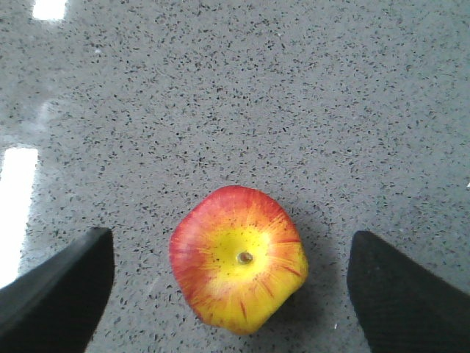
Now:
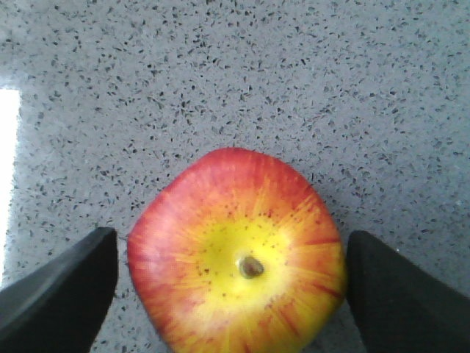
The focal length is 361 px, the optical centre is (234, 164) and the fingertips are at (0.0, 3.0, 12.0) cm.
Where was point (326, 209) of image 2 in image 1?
[292, 223]
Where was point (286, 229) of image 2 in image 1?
[266, 233]
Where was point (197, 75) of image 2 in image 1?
[210, 139]
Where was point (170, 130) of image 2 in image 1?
[190, 177]
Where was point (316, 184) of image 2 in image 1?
[295, 215]
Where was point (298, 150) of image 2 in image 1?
[282, 191]
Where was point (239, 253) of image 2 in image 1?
[238, 250]
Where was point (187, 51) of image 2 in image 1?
[203, 123]
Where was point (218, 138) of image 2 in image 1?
[225, 183]
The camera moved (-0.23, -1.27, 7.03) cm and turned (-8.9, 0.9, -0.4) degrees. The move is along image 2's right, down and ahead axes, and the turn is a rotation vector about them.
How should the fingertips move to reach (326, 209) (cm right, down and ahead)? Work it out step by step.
Same point in image 1: (292, 223)
Lens distortion: small
Corrected for the turn = (292, 223) rotated by (8.9, -0.9, 0.4) degrees = (285, 167)
Shift in y = 167 - 209 = -42 px
Pixels from centre = 167 - 164 = 3 px
Depth = (focal length × move down - pixels from centre × move ahead) / shift = (361 × (-1.27) - 3 × 7.03) / (-42) = (-458.47 - 21.09) / (-42) = -479.56 / (-42) = 11.4 cm
Right of the camera = (x - centre x) × depth / focal length = (326 - 234) × 11.4 / 361 = 2.9 cm
Down from the camera = (y - centre y) × depth / focal length = (209 - 164) × 11.4 / 361 = 1.4 cm
Offset = (right, down, depth) - fingertips = (2.9, 1.4, 11.4) - (0.0, 3.0, 12.0) = (2.9, -1.6, -0.6) cm
Between the fingers? maybe
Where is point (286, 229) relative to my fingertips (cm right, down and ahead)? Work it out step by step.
Same point in image 1: (266, 233)
Lens distortion: small
Corrected for the turn = (266, 233) rotated by (8.9, -0.9, 0.4) degrees = (259, 176)
Shift in y = 176 - 229 = -53 px
Pixels from centre = 176 - 164 = 12 px
Depth = (focal length × move down - pixels from centre × move ahead) / shift = (361 × (-1.27) - 12 × 7.03) / (-53) = (-458.47 - 84.36) / (-53) = -542.83 / (-53) = 10.2 cm
Right of the camera = (x - centre x) × depth / focal length = (286 - 234) × 10.2 / 361 = 1.5 cm
Down from the camera = (y - centre y) × depth / focal length = (229 - 164) × 10.2 / 361 = 1.8 cm
Offset = (right, down, depth) - fingertips = (1.5, 1.8, 10.2) - (0.0, 3.0, 12.0) = (1.5, -1.2, -1.8) cm
Between the fingers? maybe
